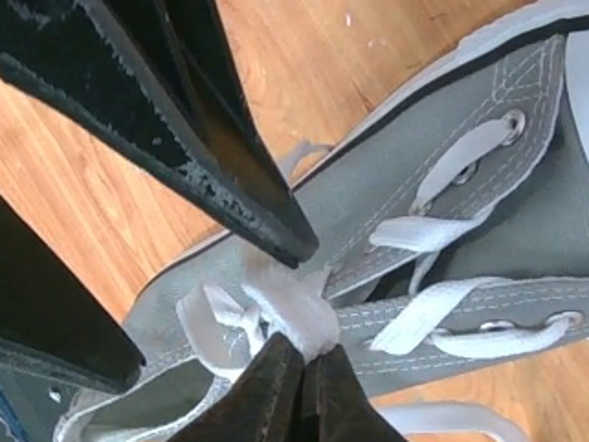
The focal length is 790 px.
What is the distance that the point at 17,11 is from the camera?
0.350 ft

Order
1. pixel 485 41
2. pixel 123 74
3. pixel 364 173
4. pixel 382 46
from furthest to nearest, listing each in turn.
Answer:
pixel 382 46 → pixel 364 173 → pixel 485 41 → pixel 123 74

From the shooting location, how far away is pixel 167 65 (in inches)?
5.31

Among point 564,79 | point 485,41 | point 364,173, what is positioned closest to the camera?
point 564,79

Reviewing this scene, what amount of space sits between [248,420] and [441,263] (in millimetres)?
112

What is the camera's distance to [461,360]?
206 mm

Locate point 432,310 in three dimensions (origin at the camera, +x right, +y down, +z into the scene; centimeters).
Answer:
(3.4, 2.2, 19.4)

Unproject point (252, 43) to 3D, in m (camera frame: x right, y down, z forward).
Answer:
(-0.014, -0.061, 0.275)

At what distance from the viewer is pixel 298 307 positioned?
137 millimetres

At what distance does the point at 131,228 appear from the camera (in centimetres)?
33.1

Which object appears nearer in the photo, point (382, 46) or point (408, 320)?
point (408, 320)

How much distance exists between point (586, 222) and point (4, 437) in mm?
345

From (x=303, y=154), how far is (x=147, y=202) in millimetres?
80

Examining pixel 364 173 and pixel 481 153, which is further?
pixel 364 173

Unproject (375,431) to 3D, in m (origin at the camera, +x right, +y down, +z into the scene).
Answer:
(0.010, 0.026, 0.094)

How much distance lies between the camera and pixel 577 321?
191 mm

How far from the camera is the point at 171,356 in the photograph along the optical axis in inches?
10.48

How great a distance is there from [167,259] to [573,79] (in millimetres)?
190

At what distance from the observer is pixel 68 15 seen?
0.110m

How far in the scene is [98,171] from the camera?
0.333 meters

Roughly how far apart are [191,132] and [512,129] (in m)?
0.092

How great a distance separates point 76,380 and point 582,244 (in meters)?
0.119

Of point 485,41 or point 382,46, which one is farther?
point 382,46
